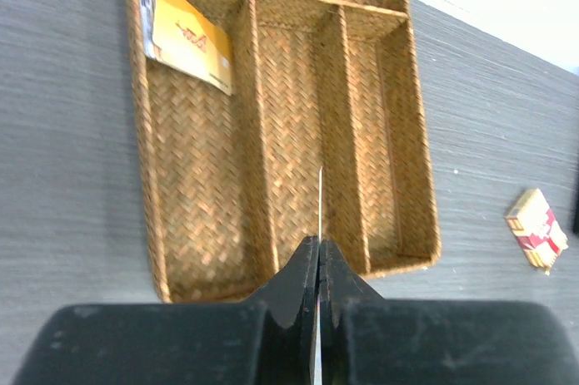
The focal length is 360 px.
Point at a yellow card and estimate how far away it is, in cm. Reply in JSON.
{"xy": [192, 43], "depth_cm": 27.9}
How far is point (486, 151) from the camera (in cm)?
48.9
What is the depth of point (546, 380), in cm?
2.9
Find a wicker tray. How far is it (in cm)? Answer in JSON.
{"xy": [321, 110], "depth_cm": 36.5}
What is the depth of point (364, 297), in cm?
8.4
